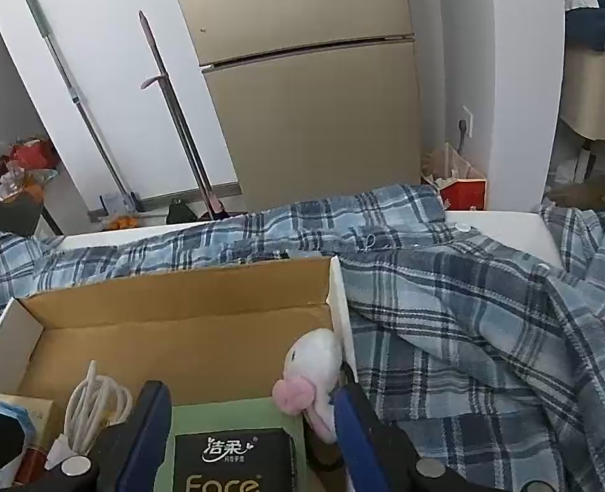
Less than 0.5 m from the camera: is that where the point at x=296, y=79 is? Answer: no
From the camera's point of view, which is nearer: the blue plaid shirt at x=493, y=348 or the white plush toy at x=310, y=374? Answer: I'd say the white plush toy.
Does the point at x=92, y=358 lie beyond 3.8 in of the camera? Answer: yes
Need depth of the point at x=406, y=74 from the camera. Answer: Approximately 892 mm.
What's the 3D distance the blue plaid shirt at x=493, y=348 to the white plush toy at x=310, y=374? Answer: About 114 mm.
